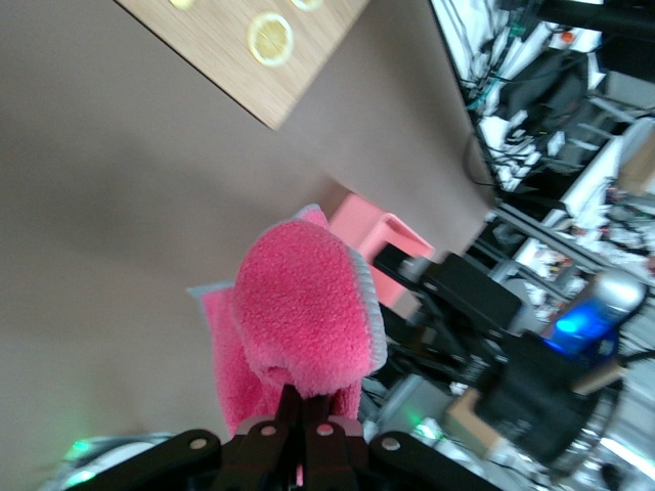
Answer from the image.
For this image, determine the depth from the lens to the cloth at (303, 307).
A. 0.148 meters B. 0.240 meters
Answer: A. 0.148 meters
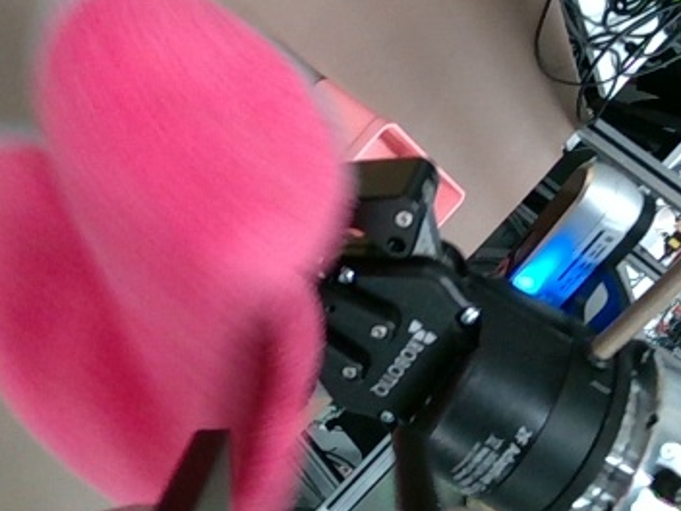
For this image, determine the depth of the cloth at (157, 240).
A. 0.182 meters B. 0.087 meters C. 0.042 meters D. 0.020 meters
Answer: A. 0.182 meters
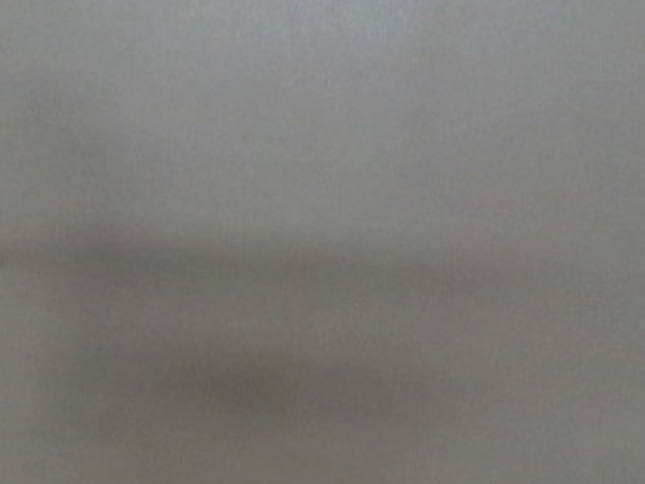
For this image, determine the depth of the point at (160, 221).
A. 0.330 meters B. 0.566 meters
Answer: B. 0.566 meters
